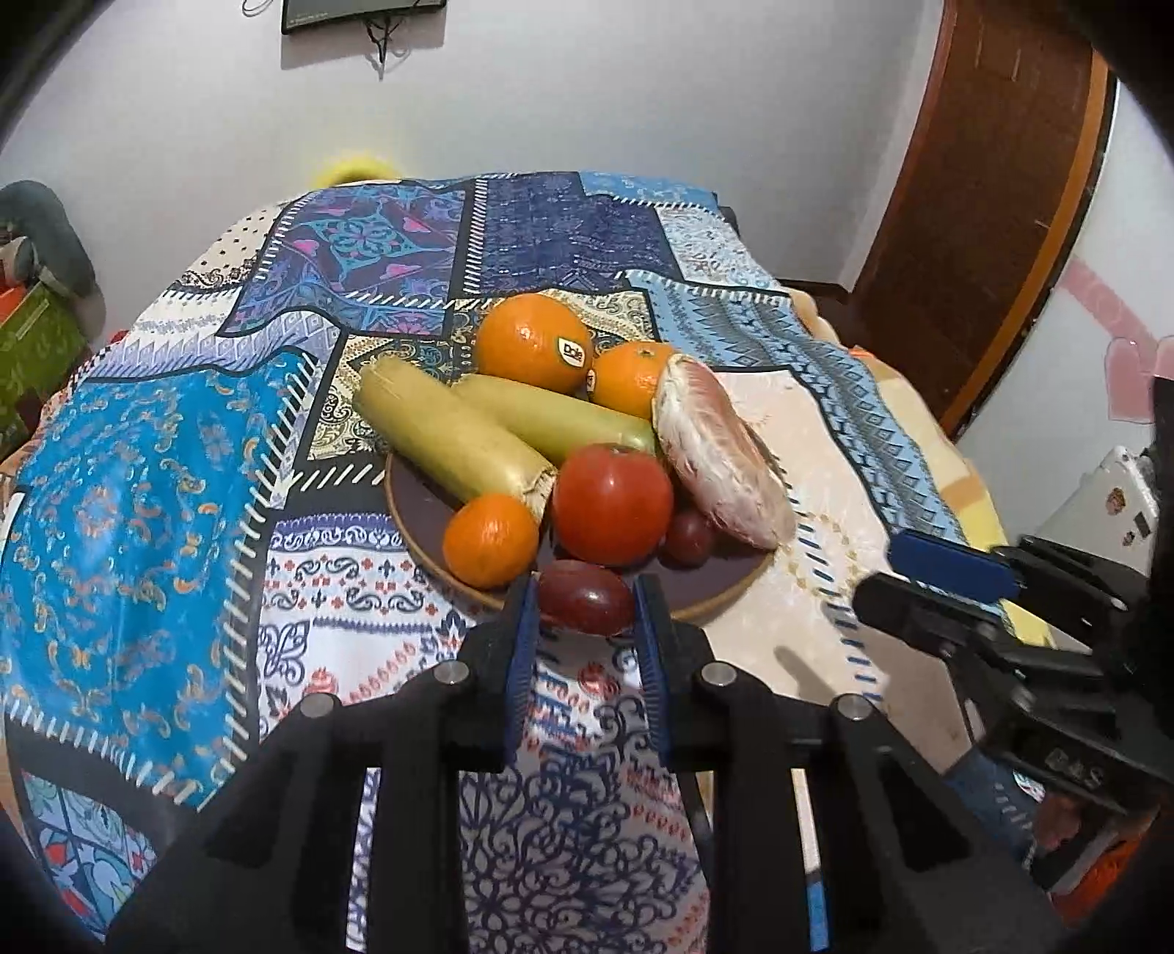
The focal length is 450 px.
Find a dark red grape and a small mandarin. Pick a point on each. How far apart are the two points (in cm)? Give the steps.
Dark red grape: pixel (585, 596), depth ≈ 11.5 cm
Small mandarin: pixel (490, 540), depth ≈ 14.4 cm
Offset in the image plane ≈ 3.3 cm
Depth offset = 14.4 - 11.5 = 2.9 cm
Straight-line distance = √(offset in the image plane² + depth offset²) = √(3.3² + 2.9²) = 4.4 cm
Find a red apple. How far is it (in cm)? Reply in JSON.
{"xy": [613, 505], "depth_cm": 15.7}
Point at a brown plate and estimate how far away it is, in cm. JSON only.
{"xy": [723, 591], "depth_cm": 15.7}
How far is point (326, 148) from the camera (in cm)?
77.3
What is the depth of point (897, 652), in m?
0.18
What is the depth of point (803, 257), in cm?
168.6
